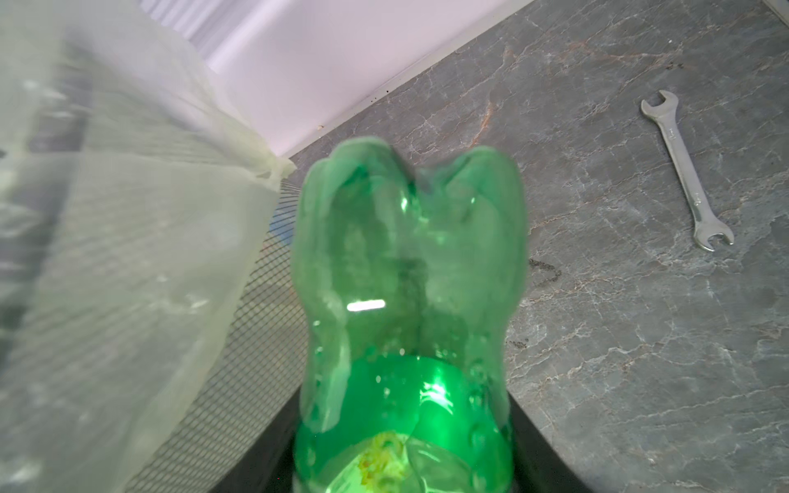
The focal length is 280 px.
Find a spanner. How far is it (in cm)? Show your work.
Position in the image: (687, 171)
Endpoints: (659, 103), (714, 237)
Span in pixels = √((714 − 659)² + (237 − 103)²) = 145 px
True span ≈ 11.6 cm
Depth = focal length × true span / span in pixels = 280 × 11.6 / 145 = 22.4 cm
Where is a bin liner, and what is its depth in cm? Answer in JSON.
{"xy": [128, 214], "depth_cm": 8.1}
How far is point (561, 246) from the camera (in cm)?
26.0
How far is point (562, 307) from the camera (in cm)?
24.9
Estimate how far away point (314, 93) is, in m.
0.416
